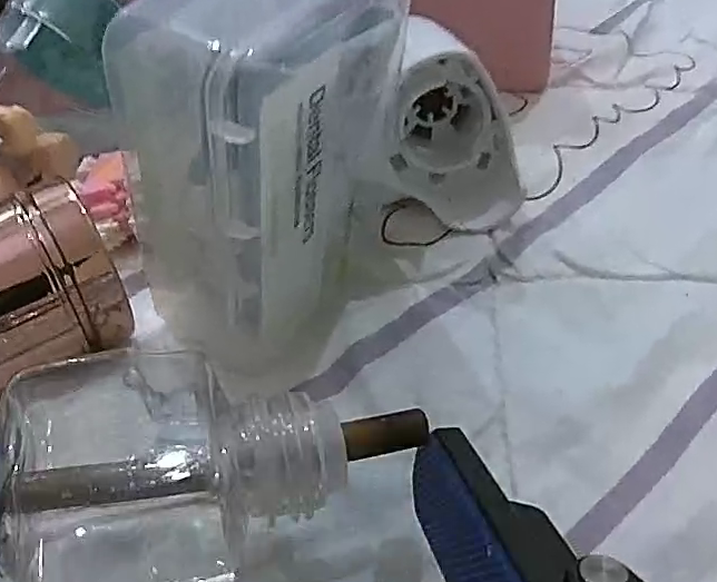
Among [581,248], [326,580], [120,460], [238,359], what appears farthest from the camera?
[581,248]

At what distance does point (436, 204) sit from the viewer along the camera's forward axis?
7.58 inches

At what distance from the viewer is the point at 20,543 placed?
0.309 ft

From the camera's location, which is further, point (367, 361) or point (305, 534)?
point (367, 361)

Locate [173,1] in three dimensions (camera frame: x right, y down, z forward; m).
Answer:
(-0.030, -0.049, 0.106)

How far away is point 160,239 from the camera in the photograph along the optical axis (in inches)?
5.40

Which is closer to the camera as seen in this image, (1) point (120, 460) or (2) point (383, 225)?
(1) point (120, 460)

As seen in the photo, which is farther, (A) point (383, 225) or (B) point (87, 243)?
(A) point (383, 225)

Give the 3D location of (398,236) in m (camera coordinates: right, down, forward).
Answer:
(0.011, -0.015, 0.189)

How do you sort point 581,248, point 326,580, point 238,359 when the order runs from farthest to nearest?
point 581,248 → point 238,359 → point 326,580

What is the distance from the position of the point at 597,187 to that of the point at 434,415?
0.094 meters

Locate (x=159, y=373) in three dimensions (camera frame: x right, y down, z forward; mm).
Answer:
(-34, 14, 114)

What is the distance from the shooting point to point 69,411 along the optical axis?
105mm

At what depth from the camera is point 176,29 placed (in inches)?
3.99

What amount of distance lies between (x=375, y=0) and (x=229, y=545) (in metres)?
0.100

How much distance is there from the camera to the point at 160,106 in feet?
0.359

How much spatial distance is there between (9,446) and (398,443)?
2.56 inches

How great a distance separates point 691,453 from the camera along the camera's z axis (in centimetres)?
13.8

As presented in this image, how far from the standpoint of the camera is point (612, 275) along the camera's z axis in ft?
0.575

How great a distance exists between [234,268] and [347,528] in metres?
0.057

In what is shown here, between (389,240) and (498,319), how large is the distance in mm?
39

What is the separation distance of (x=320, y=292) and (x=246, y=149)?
0.196 feet

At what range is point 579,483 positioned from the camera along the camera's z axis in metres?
0.137
